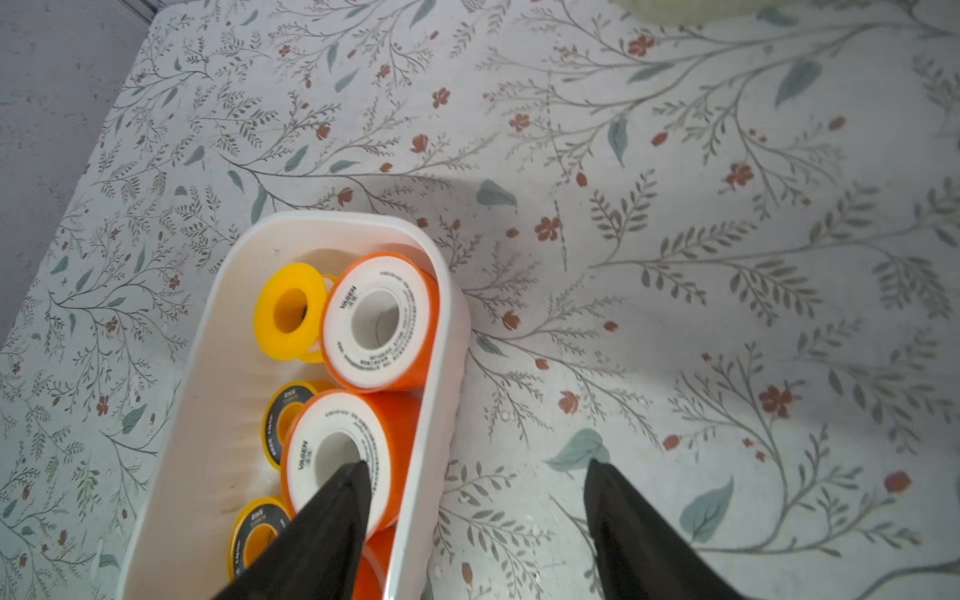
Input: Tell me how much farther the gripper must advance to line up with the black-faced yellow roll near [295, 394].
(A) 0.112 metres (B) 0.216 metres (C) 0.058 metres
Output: (A) 0.112 metres
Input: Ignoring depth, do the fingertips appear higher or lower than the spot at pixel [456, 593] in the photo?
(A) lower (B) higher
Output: (B) higher
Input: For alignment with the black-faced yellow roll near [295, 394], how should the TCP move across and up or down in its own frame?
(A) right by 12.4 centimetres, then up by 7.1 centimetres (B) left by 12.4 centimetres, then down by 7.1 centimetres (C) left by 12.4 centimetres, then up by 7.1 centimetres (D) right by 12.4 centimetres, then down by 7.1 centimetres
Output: (B) left by 12.4 centimetres, then down by 7.1 centimetres
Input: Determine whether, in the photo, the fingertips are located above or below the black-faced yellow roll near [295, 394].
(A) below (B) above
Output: (A) below
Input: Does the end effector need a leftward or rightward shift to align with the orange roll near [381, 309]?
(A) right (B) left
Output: (B) left
